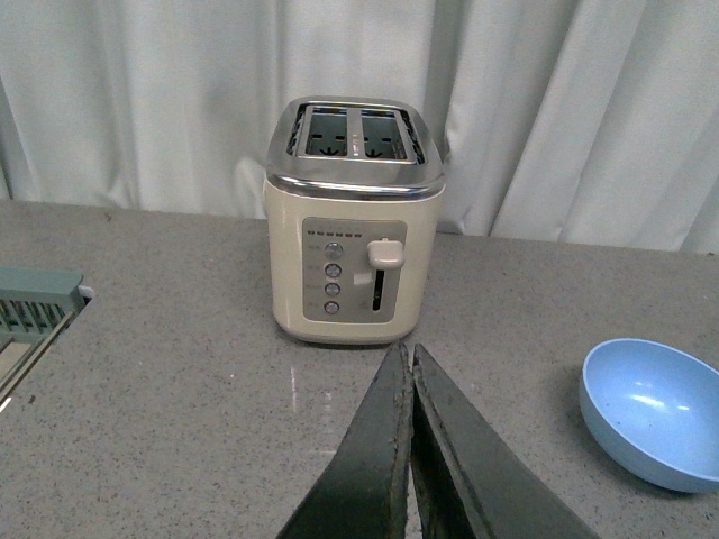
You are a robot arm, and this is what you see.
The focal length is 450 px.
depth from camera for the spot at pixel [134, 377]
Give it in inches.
The camera is 16.1 in from the spot at pixel [134, 377].
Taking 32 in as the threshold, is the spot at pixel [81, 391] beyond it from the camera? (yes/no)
No.
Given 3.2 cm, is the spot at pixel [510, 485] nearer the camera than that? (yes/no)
No.
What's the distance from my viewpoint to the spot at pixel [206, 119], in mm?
That's 570 mm.
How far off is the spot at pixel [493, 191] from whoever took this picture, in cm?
It's about 62.8 cm away.
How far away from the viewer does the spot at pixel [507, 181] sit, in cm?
Around 62.0 cm.
